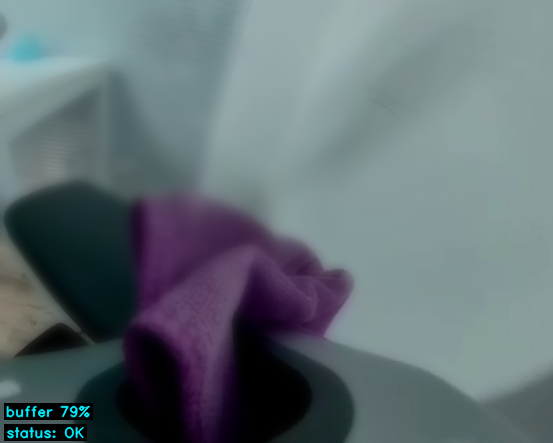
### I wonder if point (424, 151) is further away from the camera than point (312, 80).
no

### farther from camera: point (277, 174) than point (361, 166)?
yes

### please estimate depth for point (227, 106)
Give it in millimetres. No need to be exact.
Looks like 723 mm.

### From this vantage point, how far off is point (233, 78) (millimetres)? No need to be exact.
It's about 666 mm away.

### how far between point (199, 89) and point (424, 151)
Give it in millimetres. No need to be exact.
Looks like 703 mm.

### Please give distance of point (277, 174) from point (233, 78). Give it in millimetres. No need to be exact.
It's about 387 mm.

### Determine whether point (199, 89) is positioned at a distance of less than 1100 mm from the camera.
yes

